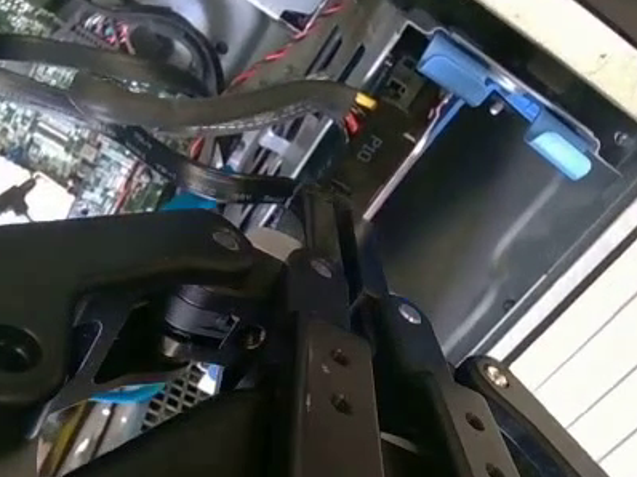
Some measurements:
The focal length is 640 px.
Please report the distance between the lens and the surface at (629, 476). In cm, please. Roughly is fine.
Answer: Depth: 42 centimeters.
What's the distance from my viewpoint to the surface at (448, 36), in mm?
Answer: It's about 146 millimeters away.
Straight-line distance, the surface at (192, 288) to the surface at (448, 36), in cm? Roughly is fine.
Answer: Somewhere around 9 centimeters.
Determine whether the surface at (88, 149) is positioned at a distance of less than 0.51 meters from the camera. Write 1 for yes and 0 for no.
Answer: 1
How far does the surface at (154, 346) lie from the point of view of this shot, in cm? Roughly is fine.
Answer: Roughly 11 centimeters from the viewpoint.
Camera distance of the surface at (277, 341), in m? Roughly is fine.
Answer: Estimated at 0.10 meters.
